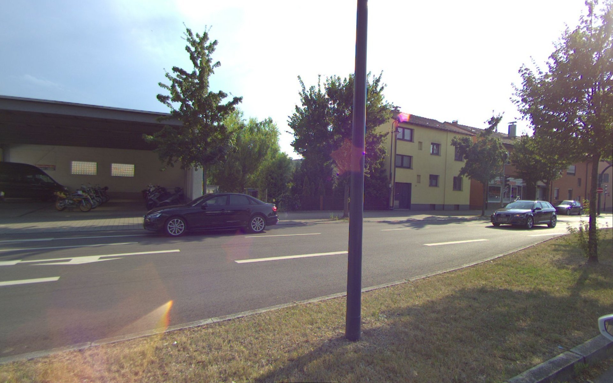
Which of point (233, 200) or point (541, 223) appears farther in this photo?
point (541, 223)

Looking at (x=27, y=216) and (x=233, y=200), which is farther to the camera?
(x=27, y=216)

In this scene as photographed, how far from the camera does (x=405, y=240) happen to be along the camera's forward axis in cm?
985

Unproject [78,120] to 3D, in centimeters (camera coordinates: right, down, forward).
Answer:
(-1320, -404, 1797)

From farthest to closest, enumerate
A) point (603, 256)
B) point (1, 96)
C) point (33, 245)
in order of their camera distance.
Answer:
point (1, 96)
point (33, 245)
point (603, 256)

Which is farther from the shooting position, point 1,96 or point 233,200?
point 1,96

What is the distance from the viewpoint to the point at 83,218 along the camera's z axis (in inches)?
529

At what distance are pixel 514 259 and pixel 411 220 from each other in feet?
35.5

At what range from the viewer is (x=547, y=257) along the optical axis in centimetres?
710

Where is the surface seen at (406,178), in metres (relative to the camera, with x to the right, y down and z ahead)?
(8.27, -1.20, 26.60)

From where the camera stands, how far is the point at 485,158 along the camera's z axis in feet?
75.5

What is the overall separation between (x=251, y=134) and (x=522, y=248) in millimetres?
25405

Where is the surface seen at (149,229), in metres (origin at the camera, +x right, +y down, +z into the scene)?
(-5.63, 1.23, 11.14)

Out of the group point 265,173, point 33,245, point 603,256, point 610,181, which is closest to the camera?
point 603,256

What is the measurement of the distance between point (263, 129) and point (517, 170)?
24.8m

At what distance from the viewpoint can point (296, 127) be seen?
55.7 ft

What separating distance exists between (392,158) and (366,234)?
15561 millimetres

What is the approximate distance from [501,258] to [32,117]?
2224 cm

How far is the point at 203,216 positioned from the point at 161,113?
28.6 feet

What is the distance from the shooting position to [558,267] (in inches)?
236

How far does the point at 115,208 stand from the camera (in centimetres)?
1752

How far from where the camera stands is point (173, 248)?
7.81 meters

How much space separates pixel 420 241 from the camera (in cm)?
990
